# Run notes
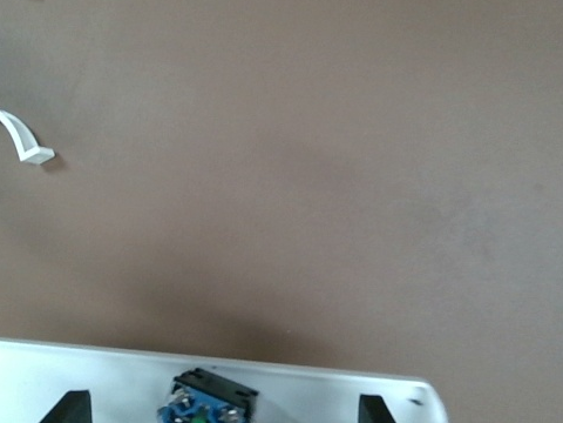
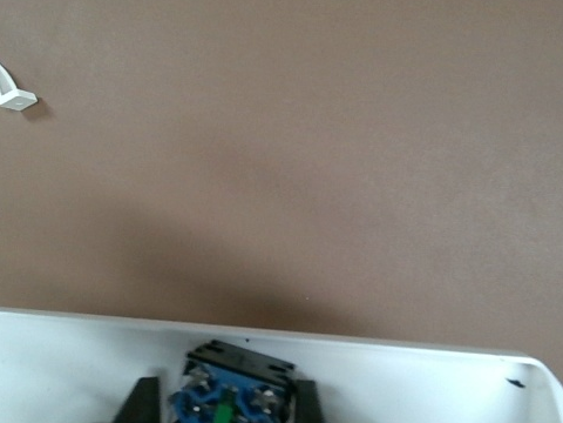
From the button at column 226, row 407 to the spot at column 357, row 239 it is 9 inches.
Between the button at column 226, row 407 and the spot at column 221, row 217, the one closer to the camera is the button at column 226, row 407.
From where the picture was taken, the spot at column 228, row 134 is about 15 inches away.
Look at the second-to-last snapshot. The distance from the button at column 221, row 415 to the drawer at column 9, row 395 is 5 inches.
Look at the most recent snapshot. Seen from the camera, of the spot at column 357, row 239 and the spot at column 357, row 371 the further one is the spot at column 357, row 239.
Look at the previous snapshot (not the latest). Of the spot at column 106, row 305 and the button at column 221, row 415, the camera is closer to the button at column 221, row 415.
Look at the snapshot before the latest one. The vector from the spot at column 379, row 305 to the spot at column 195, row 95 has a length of 10 inches.
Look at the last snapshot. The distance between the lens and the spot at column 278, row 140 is 15 inches.
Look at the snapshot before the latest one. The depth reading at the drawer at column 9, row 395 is 9 inches.
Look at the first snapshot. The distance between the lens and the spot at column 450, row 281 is 15 inches.
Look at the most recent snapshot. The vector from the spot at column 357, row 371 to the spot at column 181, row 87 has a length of 12 inches.
